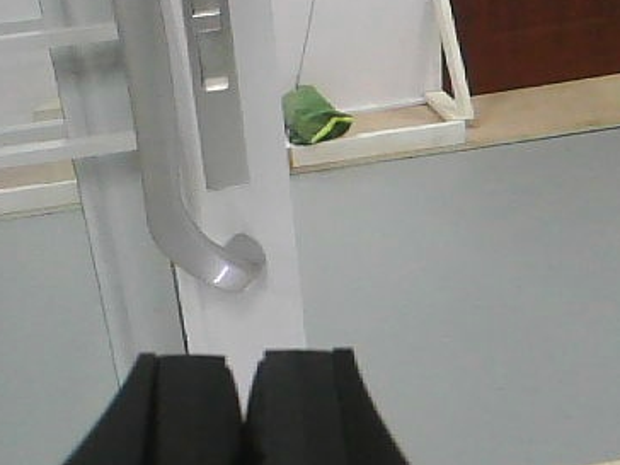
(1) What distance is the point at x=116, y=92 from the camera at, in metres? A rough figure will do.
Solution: 0.47 m
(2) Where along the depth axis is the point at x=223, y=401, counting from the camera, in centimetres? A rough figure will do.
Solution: 10 cm
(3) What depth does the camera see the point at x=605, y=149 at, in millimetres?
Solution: 2646 mm
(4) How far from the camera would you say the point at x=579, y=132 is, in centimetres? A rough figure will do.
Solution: 278 cm
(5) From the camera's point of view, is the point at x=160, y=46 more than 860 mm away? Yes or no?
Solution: no
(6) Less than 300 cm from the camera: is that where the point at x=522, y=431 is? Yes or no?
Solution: yes
